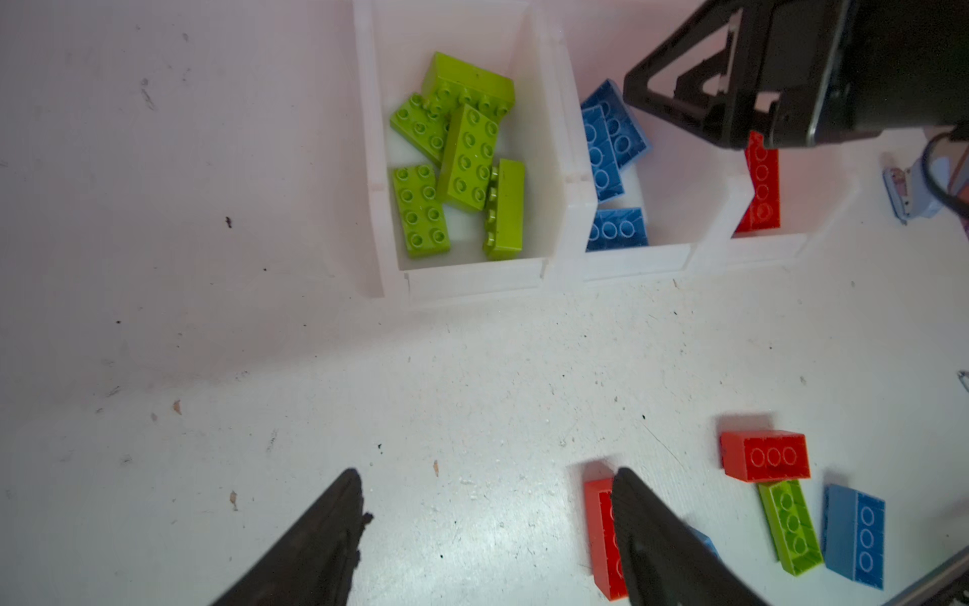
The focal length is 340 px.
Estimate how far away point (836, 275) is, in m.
0.349
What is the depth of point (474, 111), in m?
0.245
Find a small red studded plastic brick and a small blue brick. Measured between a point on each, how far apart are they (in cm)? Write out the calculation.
Small red studded plastic brick: pixel (758, 455), depth ≈ 26.8 cm
Small blue brick: pixel (631, 144), depth ≈ 28.1 cm
Gap across the image ≈ 25.4 cm
Depth gap = 28.1 - 26.8 = 1.3 cm
Straight-line distance = √(gap across the image² + depth gap²) = √(25.4² + 1.3²) = 25.4 cm
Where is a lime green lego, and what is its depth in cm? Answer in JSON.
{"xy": [782, 497], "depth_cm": 28.1}
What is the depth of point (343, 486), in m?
0.086
